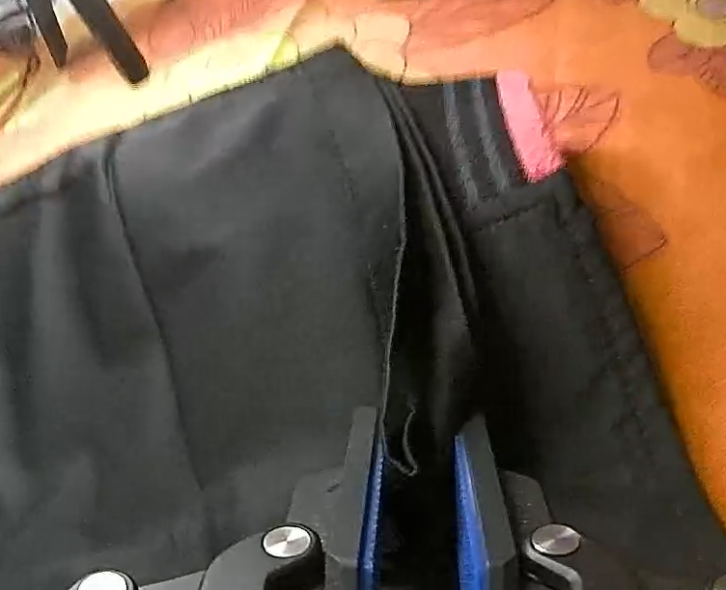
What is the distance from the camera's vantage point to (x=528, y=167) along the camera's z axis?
5.91 inches

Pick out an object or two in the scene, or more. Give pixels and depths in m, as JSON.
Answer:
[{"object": "black fabric pants", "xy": [97, 304], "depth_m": 0.187}]

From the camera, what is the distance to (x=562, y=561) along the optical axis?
0.071 metres

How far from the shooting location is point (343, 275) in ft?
0.498

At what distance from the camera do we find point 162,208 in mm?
188

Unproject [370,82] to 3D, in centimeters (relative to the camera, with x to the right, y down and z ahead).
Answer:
(0.2, -6.7, 18.1)

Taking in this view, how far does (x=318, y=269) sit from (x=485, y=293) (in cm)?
4.5

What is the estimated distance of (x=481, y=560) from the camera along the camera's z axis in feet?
0.241

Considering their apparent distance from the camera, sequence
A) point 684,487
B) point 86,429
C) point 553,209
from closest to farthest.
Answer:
point 684,487
point 553,209
point 86,429

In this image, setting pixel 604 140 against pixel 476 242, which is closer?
pixel 476 242

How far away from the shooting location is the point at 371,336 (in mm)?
143

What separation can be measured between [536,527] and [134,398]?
12.9 centimetres

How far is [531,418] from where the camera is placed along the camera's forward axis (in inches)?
4.90

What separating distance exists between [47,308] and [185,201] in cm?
6.8

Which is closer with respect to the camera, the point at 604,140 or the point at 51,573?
the point at 51,573

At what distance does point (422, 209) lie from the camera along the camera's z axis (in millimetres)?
147

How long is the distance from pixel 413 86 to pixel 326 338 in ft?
0.277

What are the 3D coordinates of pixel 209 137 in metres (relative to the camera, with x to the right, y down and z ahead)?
(-0.053, -0.053, 0.194)
